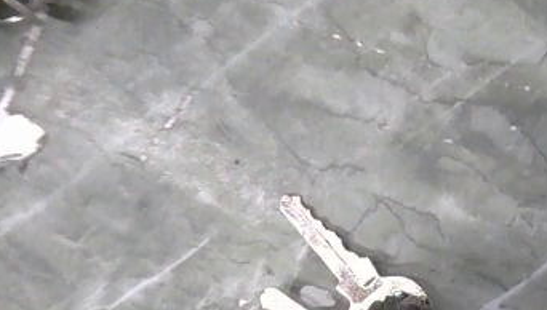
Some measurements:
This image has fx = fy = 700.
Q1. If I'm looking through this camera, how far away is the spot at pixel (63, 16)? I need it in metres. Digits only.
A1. 0.170

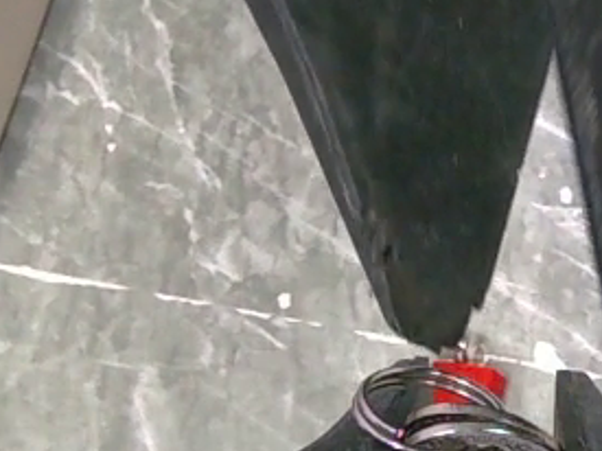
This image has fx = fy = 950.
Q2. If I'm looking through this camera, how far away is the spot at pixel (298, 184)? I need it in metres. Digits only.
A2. 0.478

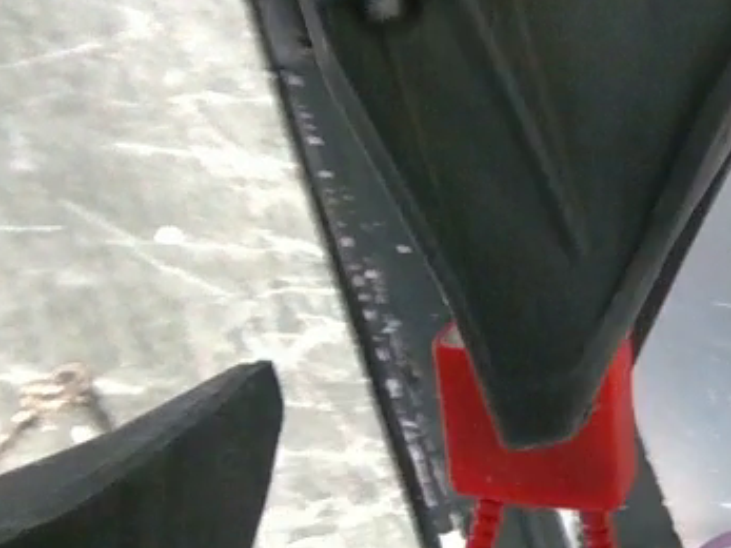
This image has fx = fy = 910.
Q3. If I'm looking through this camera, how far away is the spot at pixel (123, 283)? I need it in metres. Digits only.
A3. 0.494

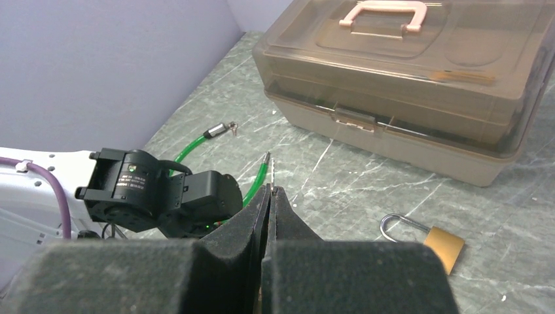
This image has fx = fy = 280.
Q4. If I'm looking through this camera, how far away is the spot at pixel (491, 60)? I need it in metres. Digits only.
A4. 0.320

